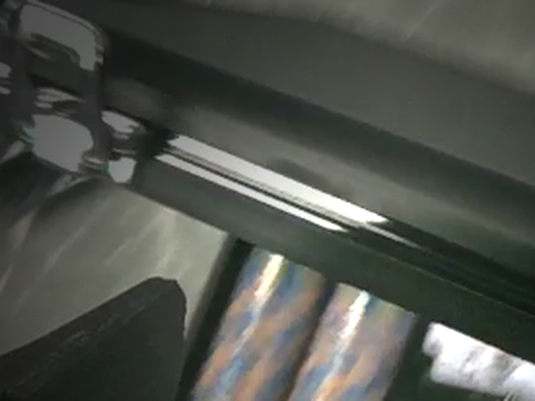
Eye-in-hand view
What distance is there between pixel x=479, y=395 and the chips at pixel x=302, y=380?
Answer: 79 millimetres
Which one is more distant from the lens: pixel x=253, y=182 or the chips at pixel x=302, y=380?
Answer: the chips at pixel x=302, y=380
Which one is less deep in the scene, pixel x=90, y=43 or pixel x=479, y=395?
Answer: pixel x=90, y=43
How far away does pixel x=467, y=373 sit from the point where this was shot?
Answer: 360 millimetres
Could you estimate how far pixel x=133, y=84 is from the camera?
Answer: 185 millimetres
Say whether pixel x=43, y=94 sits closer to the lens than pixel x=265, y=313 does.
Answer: yes
